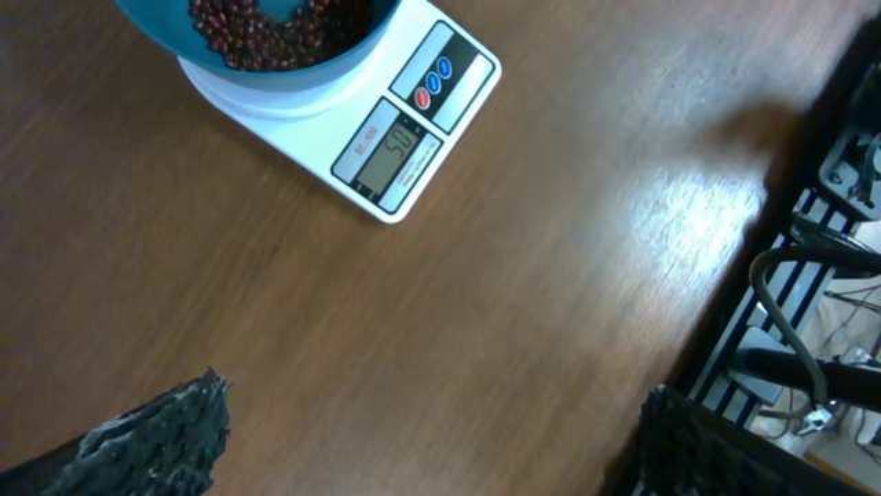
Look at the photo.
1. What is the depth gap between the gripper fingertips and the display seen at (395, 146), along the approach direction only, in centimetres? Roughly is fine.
25 cm
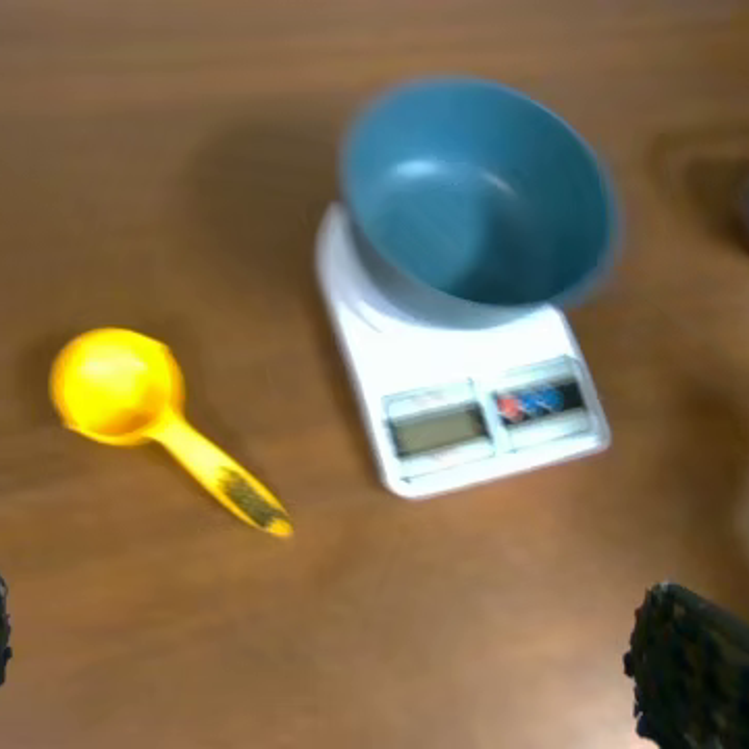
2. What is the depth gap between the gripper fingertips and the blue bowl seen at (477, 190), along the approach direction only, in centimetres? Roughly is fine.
41 cm
